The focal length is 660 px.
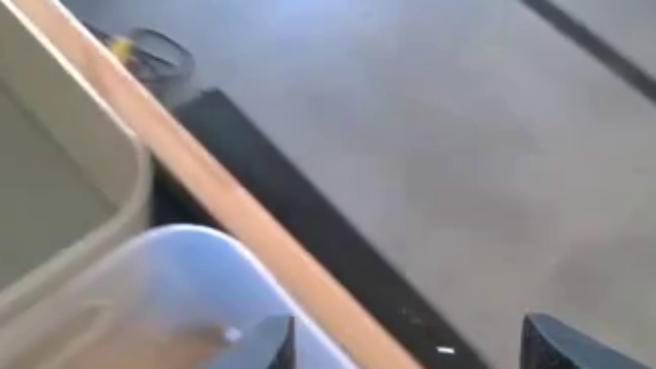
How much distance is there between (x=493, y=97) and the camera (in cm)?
152.2

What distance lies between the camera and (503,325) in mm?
1205

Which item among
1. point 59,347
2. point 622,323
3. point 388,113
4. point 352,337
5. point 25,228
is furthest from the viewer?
point 388,113

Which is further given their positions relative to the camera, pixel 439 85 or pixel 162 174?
pixel 439 85

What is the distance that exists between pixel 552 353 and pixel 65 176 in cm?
26.3

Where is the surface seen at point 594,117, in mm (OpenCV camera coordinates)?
(629, -156, 1533)

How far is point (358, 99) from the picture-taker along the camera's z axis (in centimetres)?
146.4

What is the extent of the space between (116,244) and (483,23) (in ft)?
5.19

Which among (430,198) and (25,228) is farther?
(430,198)

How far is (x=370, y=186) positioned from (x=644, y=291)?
59.5 centimetres

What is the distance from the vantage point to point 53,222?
0.952 feet

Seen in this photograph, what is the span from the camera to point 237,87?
4.728 feet

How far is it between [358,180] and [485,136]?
0.32m

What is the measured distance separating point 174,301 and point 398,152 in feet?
3.83

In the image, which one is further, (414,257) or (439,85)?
(439,85)

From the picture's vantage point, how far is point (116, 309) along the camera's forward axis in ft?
0.74

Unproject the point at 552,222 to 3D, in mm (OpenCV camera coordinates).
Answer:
(470, 81, 1351)

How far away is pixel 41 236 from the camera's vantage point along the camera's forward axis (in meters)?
0.29

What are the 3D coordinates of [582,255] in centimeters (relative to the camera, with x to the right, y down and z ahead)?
(52.2, 14.5, 131.6)

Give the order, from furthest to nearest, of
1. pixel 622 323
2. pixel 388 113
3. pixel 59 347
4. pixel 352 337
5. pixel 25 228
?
1. pixel 388 113
2. pixel 622 323
3. pixel 25 228
4. pixel 352 337
5. pixel 59 347

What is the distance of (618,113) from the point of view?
1553 millimetres

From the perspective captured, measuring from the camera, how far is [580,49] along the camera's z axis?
5.427 feet

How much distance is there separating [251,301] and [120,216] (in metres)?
0.05
